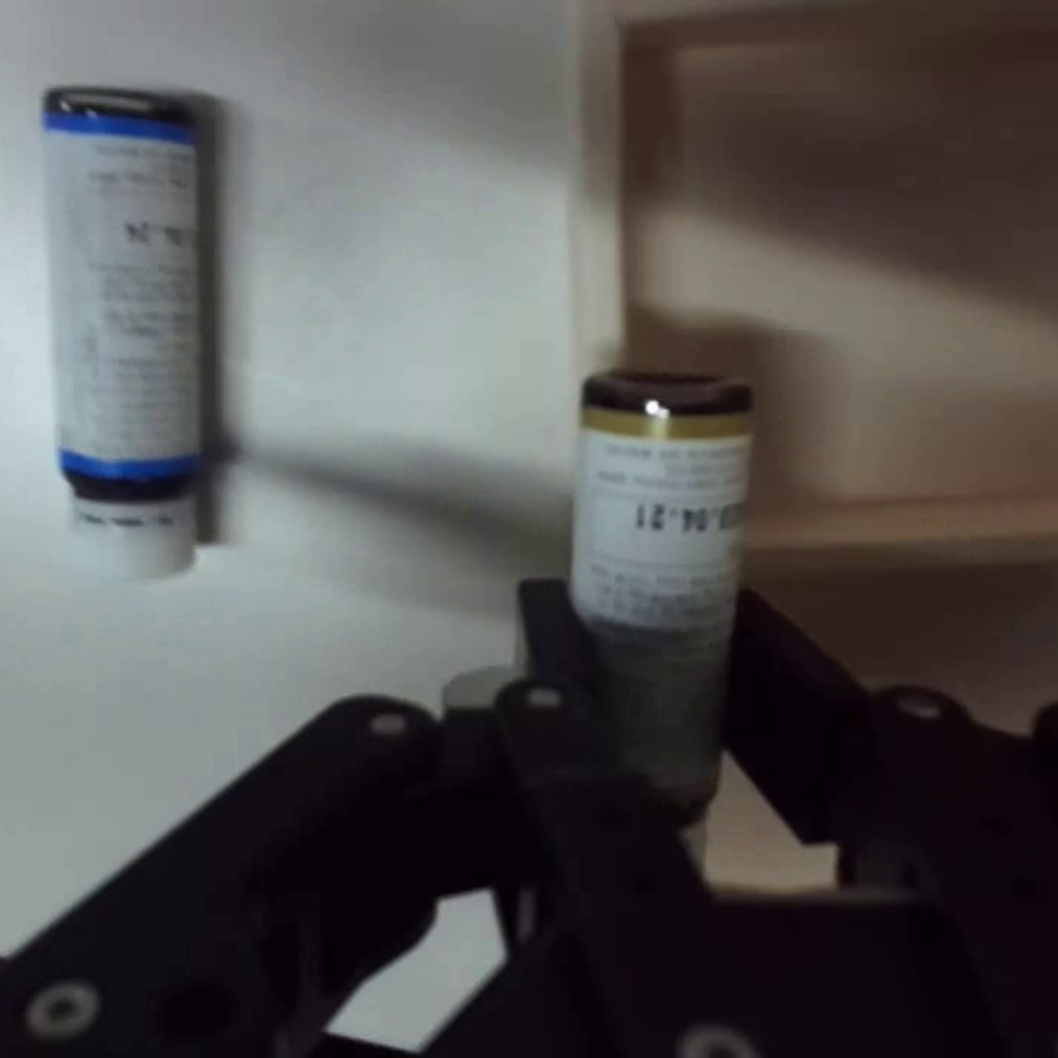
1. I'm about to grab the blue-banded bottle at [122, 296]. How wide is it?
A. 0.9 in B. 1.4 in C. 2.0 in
A
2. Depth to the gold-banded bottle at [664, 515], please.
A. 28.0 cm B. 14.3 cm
B
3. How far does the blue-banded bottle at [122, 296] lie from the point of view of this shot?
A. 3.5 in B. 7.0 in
B
